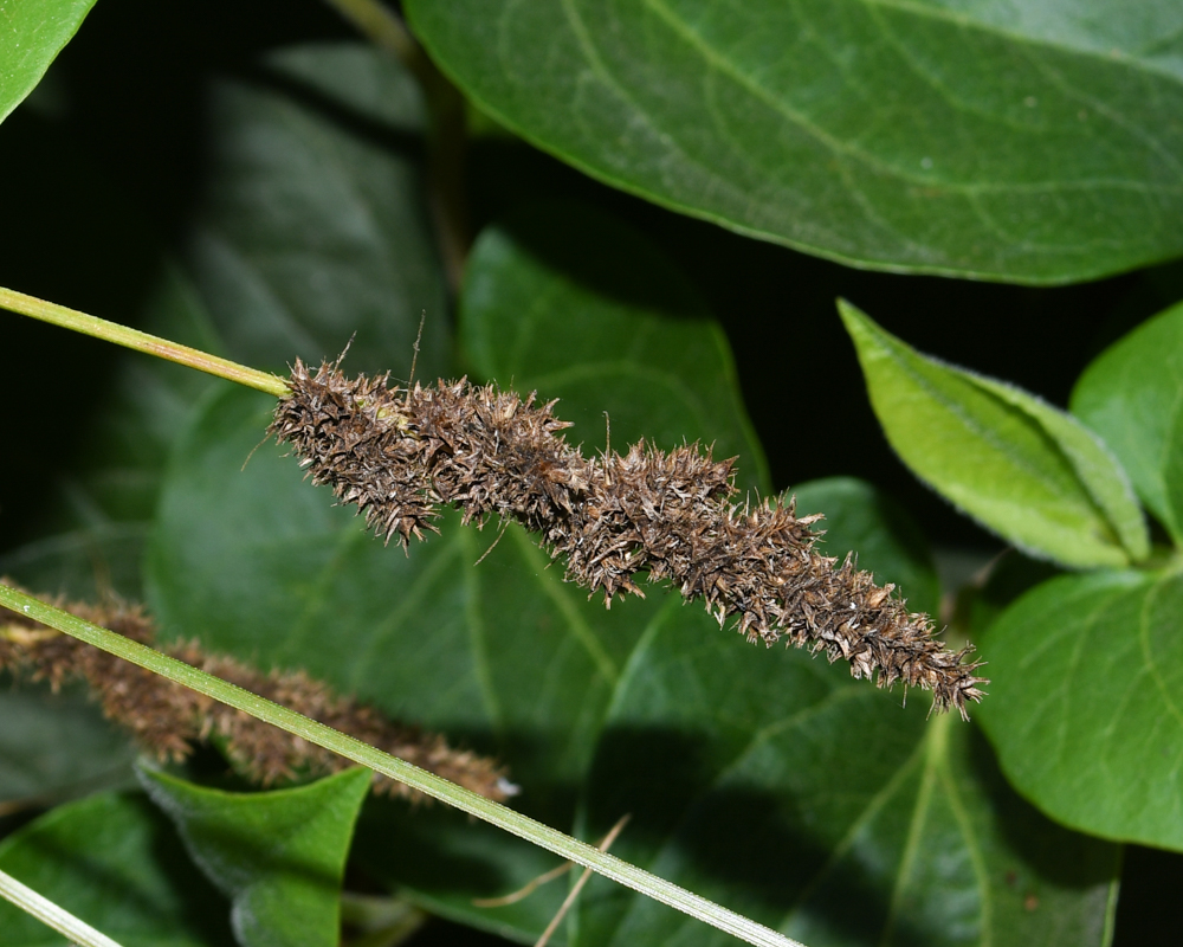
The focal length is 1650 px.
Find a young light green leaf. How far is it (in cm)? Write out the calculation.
Position in the image: (1000, 453)
Edge pixels: (839, 309), (1144, 555)
Size in pixels = sqrt((1144 - 839)^2 + (555 - 309)^2) = 392 px
Real size ≈ 2.9 cm
Depth = focal length * real size / size in pixels = 1650 * 2.9 / 392 = 12.2 cm
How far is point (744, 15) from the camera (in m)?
0.132
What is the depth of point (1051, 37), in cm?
12.9
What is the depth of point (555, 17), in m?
0.134
